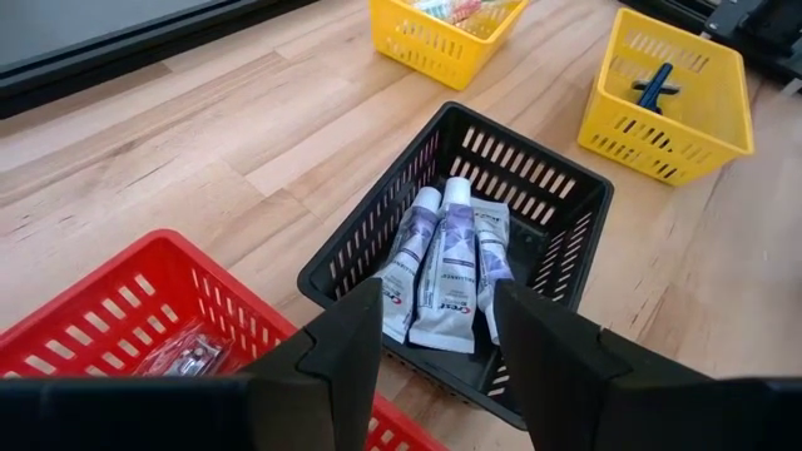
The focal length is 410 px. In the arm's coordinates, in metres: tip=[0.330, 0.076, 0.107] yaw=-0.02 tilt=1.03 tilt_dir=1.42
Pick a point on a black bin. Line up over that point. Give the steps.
Black bin: at (503, 188)
Going straight down, the gripper lands at: (380, 408)
Error right in the picture ≈ 0.073 m
Error up in the picture ≈ 0.134 m
Picture right, in the arm's axes = (cos(yaw), sin(yaw)) = (cos(-0.02), sin(-0.02)) = (1.000, -0.020)
Picture up, in the arm's axes = (-sin(yaw), cos(yaw)) = (0.020, 1.000)
Move = error right * picture right + error up * picture up = 0.073 * (1.000, -0.020) + 0.134 * (0.020, 1.000) = (0.076, 0.133) m
Target = tip + move = (0.330, 0.076) + (0.076, 0.133) = (0.406, 0.209) m
Length of the move = sqrt(0.076^2 + 0.133^2) = 0.153 m
Lined up to begin with (within 0.02 m)? 0.153 >= 0.02, so no
